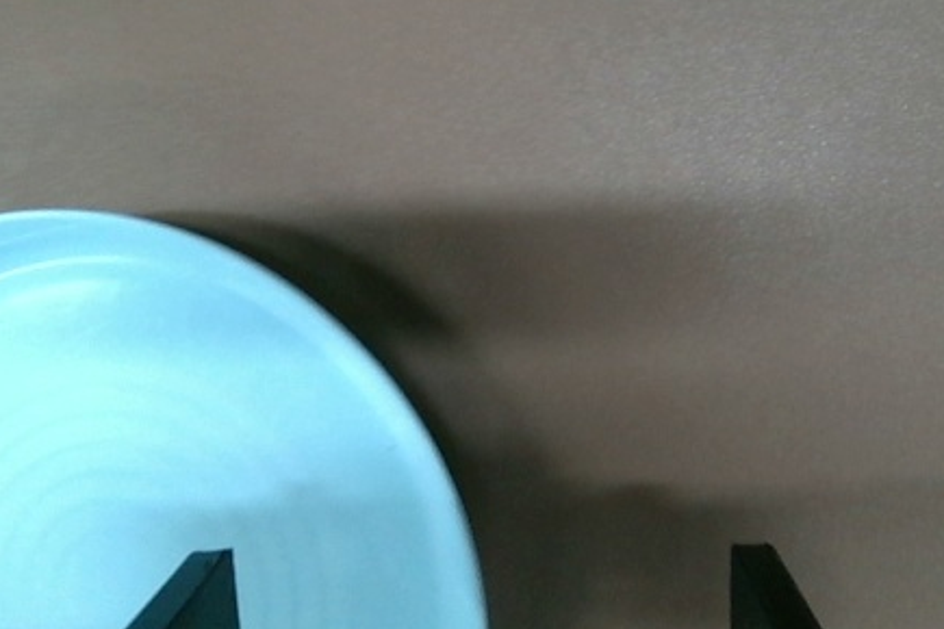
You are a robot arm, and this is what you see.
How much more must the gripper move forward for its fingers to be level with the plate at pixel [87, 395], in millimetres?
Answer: 35 millimetres along the approach axis.
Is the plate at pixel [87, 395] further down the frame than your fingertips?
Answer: No.
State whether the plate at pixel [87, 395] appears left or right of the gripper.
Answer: I'd say left.
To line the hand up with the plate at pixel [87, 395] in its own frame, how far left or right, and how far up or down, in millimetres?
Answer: Shift 95 millimetres to the left and 23 millimetres up.
